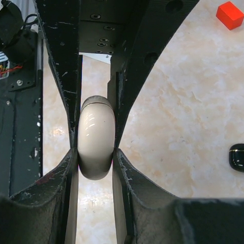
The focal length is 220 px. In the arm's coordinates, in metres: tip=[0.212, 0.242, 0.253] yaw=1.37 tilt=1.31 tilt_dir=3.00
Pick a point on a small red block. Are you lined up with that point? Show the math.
Small red block: pixel (230, 15)
Spot straight below the gripper: (97, 153)
Error right in the image ≈ 0.217 m
Error up in the image ≈ 0.332 m
Image right, in the arm's axes = (cos(yaw), sin(yaw)) = (cos(1.37), sin(1.37)) = (0.199, 0.980)
Image up, in the arm's axes = (-sin(yaw), cos(yaw)) = (-0.980, 0.199)
Move = error right × image right + error up × image up = 0.217 × (0.199, 0.980) + 0.332 × (-0.980, 0.199) = (-0.282, 0.279) m
New position = tip + move = (0.212, 0.242) + (-0.282, 0.279) = (-0.070, 0.521) m
Length of the move = √((-0.282)² + 0.279²) = 0.397 m
Lined up (within 0.02 m)? 0.397 ≥ 0.02, so no
